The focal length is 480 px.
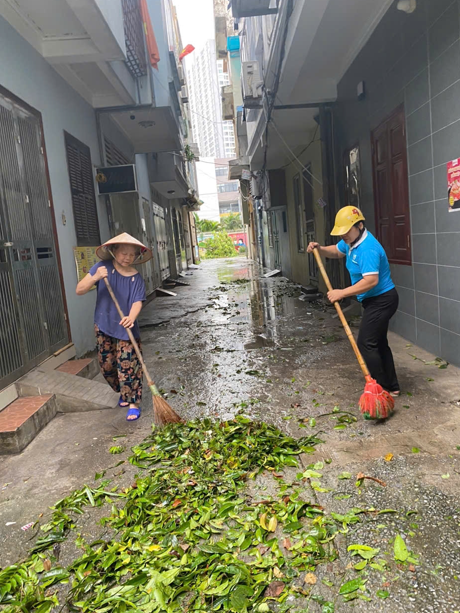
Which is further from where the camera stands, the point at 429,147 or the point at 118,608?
the point at 429,147

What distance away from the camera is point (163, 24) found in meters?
11.0

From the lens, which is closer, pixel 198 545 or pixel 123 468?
pixel 198 545

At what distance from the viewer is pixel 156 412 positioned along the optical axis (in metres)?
3.98

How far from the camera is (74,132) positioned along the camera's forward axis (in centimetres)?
713

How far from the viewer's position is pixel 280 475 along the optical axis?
3035 mm

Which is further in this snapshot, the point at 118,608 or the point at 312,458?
the point at 312,458

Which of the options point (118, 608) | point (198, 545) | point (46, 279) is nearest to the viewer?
point (118, 608)

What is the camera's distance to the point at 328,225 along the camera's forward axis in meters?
9.44

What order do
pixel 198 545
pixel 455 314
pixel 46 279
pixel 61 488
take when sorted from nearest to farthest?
pixel 198 545 < pixel 61 488 < pixel 455 314 < pixel 46 279

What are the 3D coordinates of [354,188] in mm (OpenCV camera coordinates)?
(2108, -2006, 8061)

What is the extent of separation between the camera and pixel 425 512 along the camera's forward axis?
251cm

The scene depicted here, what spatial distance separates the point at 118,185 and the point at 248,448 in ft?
20.3

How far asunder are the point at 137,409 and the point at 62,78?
5071mm

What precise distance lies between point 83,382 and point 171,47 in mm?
14114

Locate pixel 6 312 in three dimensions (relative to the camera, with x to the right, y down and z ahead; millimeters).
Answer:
(-2093, 54, 4458)

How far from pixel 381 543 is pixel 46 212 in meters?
4.99

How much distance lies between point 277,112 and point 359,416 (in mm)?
7008

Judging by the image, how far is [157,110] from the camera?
31.8 feet

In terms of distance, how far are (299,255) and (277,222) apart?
4.17 meters

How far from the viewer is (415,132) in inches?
203

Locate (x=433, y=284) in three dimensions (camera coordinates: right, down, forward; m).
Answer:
(2.18, -0.24, 5.11)

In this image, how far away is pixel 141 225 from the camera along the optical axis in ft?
40.9
